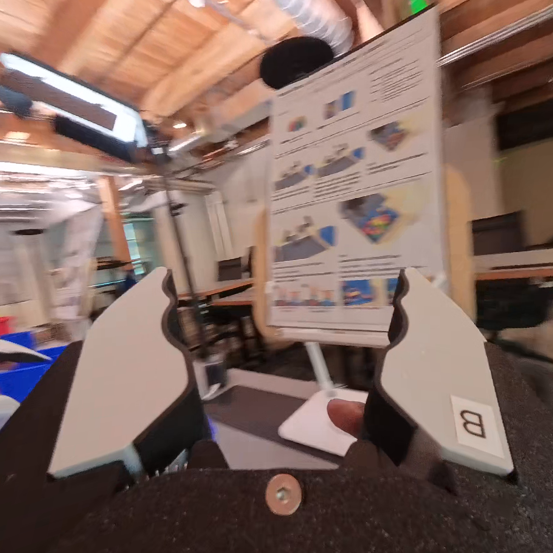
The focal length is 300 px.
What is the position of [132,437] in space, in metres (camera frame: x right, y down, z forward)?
(-0.029, 0.033, 0.062)

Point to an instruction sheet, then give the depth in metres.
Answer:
[354,188], 0.438 metres

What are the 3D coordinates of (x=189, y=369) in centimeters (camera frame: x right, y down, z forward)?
(-2.1, 2.4, 7.7)

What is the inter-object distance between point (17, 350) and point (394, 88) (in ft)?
1.909

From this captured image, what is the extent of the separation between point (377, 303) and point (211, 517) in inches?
15.06

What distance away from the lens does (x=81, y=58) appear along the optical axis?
301.2cm

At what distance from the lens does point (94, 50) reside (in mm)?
3439

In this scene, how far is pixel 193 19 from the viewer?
3217mm

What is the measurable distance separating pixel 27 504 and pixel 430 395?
81 millimetres

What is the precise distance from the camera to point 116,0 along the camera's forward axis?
2458 millimetres

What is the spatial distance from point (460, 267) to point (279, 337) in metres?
0.274

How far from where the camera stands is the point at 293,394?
0.610m

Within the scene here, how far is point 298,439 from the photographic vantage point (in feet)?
1.484

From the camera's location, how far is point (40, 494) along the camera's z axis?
0.176 feet

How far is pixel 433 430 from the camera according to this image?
2.41 inches

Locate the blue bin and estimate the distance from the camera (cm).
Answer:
[20,379], 74.0 cm
